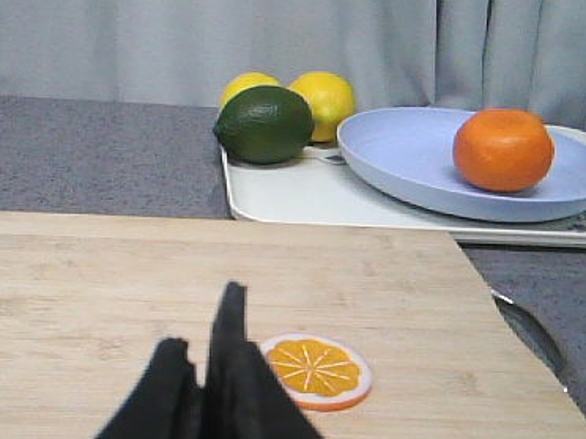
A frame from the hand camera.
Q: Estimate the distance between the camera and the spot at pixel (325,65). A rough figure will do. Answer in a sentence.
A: Seen from the camera, the spot at pixel (325,65) lies at a depth of 83 cm.
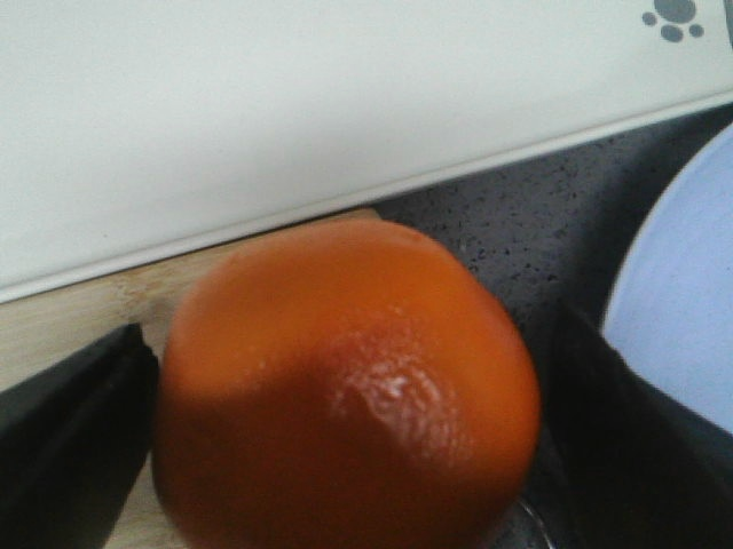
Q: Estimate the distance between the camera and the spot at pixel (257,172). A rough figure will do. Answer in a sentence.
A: Seen from the camera, the spot at pixel (257,172) lies at a depth of 17 cm.
